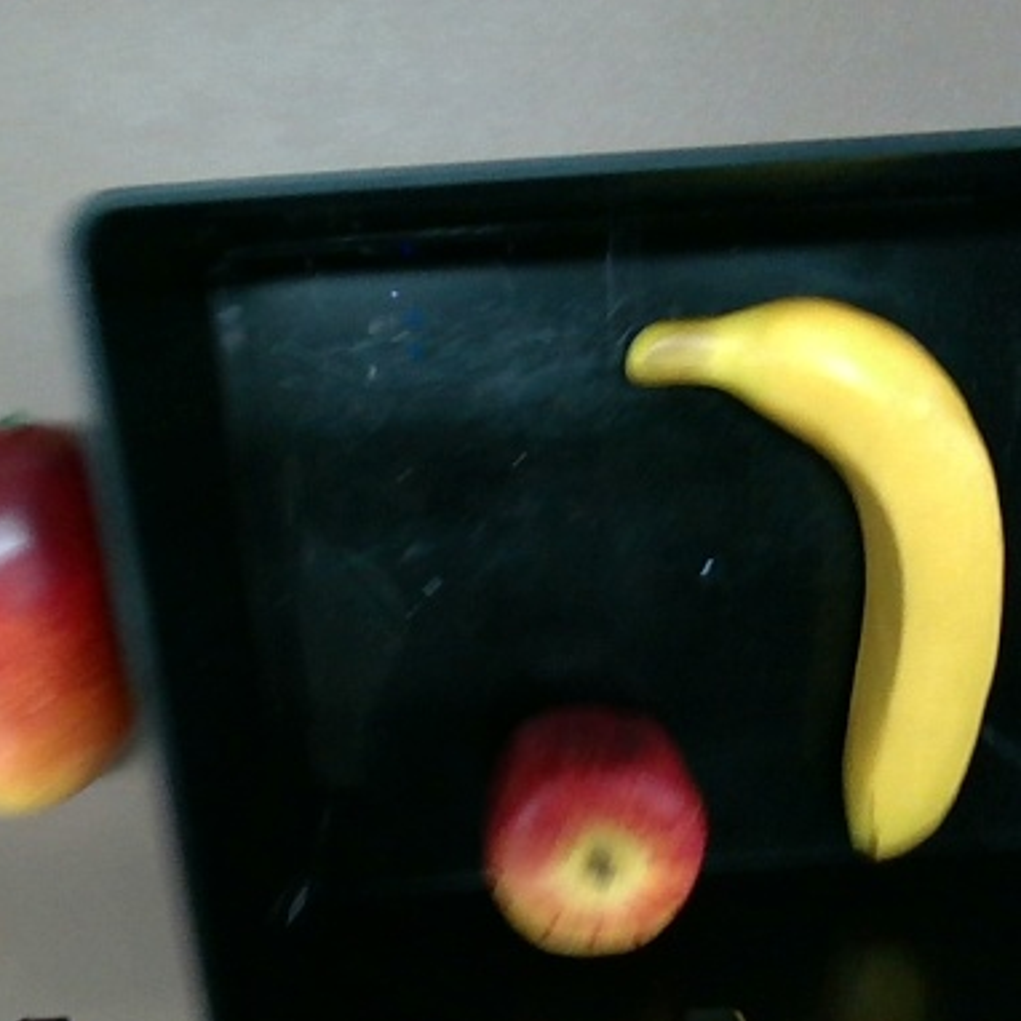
* **the red apple at x=594, y=832 depth estimate:** 11.8 inches
* **the red apple at x=594, y=832 width:** 2.5 inches
* **the banana depth from viewpoint:** 11.3 inches
